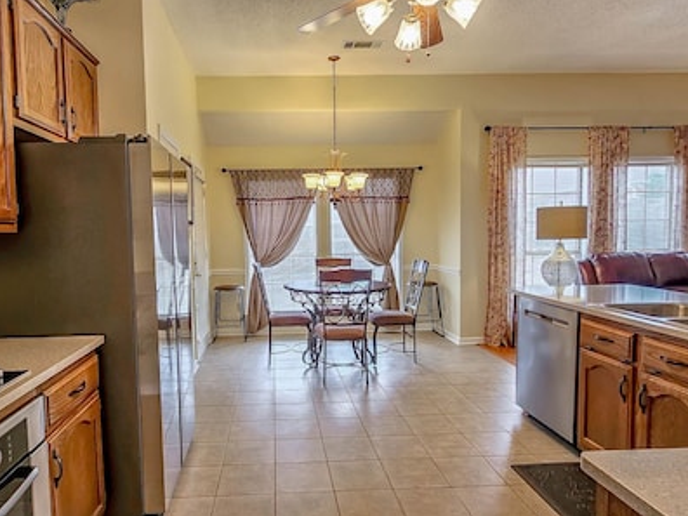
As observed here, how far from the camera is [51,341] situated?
6.37ft

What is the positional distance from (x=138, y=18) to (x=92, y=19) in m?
0.28

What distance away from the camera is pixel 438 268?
6.43 metres

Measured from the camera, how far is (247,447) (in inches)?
120

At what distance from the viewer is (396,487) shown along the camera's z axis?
8.66 ft

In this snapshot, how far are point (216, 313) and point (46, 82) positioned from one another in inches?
163

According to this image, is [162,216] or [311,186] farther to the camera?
[311,186]

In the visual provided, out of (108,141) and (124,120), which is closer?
(108,141)

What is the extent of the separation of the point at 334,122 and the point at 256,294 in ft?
7.30

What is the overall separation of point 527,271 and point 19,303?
5278 mm

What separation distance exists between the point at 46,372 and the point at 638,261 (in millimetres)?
5717

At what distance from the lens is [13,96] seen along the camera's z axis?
1.84 m

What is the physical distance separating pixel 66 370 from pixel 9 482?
18.3 inches

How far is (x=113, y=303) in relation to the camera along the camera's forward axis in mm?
2036

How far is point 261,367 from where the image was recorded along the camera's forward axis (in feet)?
15.7

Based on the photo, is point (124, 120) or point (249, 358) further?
point (249, 358)

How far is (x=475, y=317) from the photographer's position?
5.85 metres

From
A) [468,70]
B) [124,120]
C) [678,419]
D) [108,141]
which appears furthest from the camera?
[468,70]

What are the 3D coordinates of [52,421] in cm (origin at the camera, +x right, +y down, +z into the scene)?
(-98, 55, 161)

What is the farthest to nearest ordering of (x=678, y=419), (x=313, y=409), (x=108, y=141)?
(x=313, y=409)
(x=678, y=419)
(x=108, y=141)

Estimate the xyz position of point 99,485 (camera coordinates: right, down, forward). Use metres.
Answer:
(-1.00, 0.93, 1.98)

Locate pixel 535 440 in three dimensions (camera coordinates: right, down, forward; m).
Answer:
(1.16, 1.12, 3.29)

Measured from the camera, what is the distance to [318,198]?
20.6 ft
